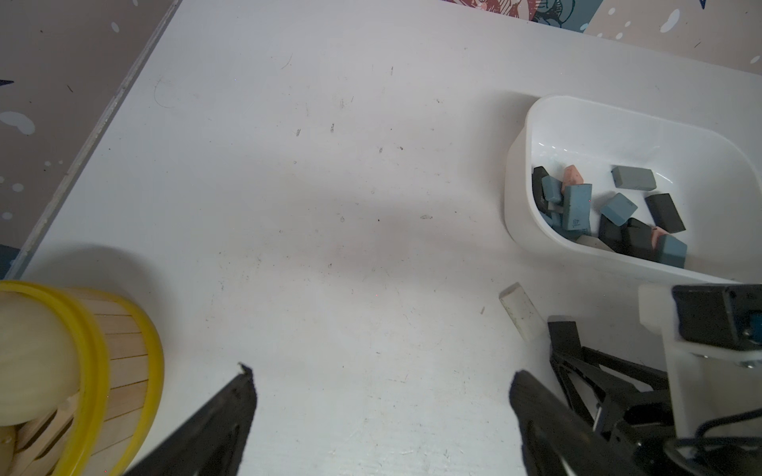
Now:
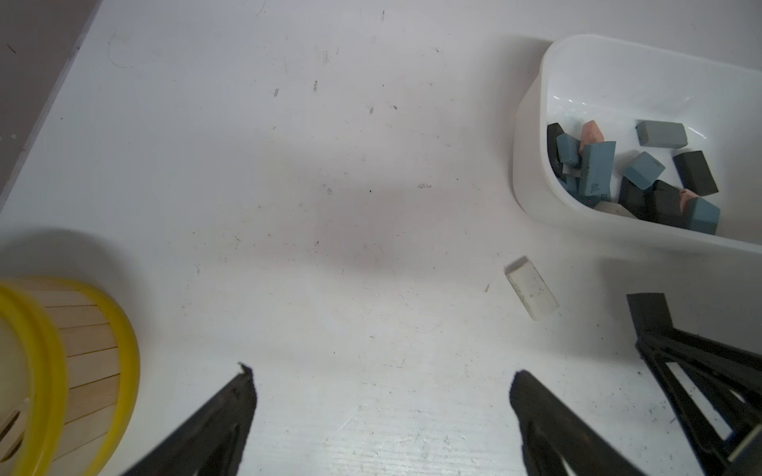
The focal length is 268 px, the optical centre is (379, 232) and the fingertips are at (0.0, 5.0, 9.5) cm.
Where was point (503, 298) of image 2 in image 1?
[497, 320]
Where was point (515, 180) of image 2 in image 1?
[506, 214]
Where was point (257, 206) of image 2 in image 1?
[278, 230]
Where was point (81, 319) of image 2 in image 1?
[120, 327]
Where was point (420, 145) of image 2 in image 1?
[422, 181]
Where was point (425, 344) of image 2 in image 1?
[426, 361]
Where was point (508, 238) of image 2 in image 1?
[501, 265]
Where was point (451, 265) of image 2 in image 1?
[450, 288]
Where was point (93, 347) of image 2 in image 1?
[128, 353]
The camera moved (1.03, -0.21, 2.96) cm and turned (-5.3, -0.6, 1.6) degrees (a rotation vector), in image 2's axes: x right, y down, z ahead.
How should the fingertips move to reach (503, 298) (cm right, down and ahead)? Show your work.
In image 1: (497, 320)
Lens distortion: small
Corrected for the turn = (497, 320) rotated by (5.3, 0.6, -1.6) degrees = (499, 290)
Parallax in y = 290 - 298 = -8 px, too small to triangulate
Depth ≈ 24.3 cm
Right of the camera ≈ 11.3 cm
Down from the camera ≈ 5.6 cm
Offset = (right, down, depth) - fingertips = (11.3, 5.6, 24.3) - (0.0, 5.0, 9.5) = (11.3, 0.6, 14.8) cm
Is that point where the fingertips would close? no
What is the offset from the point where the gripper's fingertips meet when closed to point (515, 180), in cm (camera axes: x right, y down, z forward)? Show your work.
In image 1: (506, 214)
Lens distortion: small
Corrected for the turn = (506, 214) rotated by (5.3, 0.6, -1.6) degrees = (510, 185)
Parallax in x = 510 - 515 = -5 px, too small to triangulate
Depth ≈ 25.5 cm
Right of the camera ≈ 13.0 cm
Down from the camera ≈ -4.7 cm
Offset = (right, down, depth) - fingertips = (13.0, -4.7, 25.5) - (0.0, 5.0, 9.5) = (13.0, -9.7, 16.0) cm
Is that point where the fingertips would close? no
